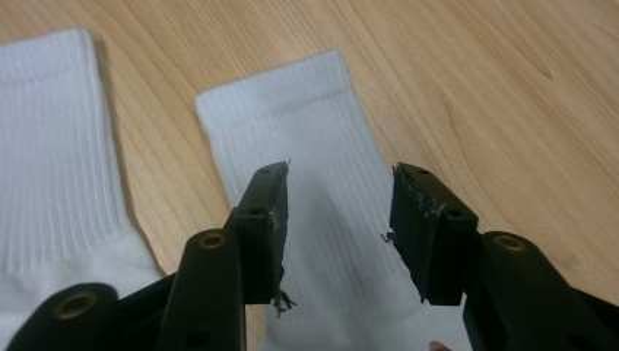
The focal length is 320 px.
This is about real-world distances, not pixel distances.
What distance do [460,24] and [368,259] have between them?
13.5 centimetres

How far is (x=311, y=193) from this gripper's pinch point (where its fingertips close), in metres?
0.030

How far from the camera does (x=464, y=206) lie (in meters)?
0.075

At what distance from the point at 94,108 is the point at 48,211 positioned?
0.150 ft

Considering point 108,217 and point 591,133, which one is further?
point 591,133

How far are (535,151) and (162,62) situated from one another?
0.612 ft

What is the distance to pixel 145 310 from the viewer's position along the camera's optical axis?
6.1cm

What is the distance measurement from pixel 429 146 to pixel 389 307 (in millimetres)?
76

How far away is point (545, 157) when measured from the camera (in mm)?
156

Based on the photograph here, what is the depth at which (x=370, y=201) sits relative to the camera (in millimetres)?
142

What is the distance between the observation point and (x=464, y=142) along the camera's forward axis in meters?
0.154

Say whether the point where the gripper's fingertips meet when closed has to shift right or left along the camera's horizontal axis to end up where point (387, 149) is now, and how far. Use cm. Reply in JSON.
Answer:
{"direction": "right", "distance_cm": 2.8}

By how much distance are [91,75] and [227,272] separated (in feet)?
0.423

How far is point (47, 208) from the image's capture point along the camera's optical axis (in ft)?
0.412

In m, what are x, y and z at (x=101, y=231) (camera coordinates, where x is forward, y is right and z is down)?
(0.126, -0.083, 0.022)

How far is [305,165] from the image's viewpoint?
0.472ft

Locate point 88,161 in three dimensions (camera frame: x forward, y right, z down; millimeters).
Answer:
(131, -92, -6)

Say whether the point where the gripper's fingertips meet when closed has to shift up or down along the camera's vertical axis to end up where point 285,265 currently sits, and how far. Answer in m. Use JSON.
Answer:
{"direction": "down", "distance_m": 0.029}

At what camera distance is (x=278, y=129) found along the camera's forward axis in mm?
147

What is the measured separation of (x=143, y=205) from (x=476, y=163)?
0.153 meters

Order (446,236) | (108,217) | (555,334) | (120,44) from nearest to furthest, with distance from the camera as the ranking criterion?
(555,334)
(446,236)
(108,217)
(120,44)

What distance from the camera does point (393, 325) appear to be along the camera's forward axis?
13.1 cm

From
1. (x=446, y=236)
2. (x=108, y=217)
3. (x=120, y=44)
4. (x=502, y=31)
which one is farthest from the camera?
(x=502, y=31)

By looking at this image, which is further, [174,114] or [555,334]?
[174,114]

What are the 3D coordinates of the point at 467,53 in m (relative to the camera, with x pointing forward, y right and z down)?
(0.166, 0.084, -0.065)

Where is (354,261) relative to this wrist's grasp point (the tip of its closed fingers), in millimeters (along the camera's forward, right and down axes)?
(23, 11, 28)
